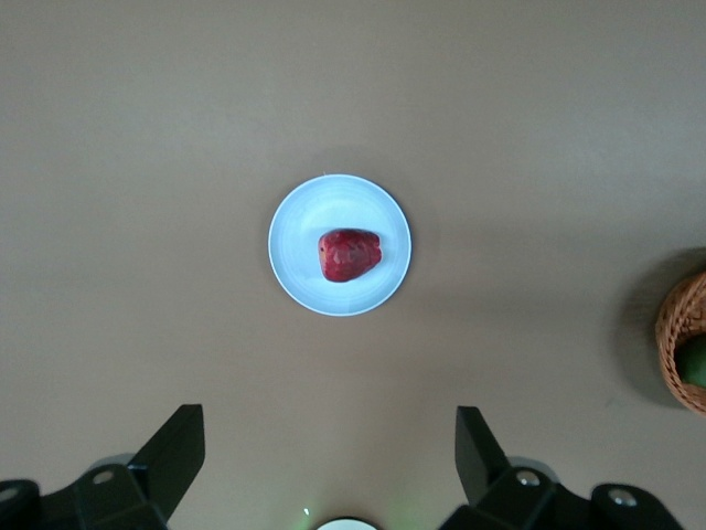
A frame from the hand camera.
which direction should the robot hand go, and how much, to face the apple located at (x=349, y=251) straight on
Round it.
0 inches to the right / 2 inches up
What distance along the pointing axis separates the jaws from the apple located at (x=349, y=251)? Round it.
15 inches
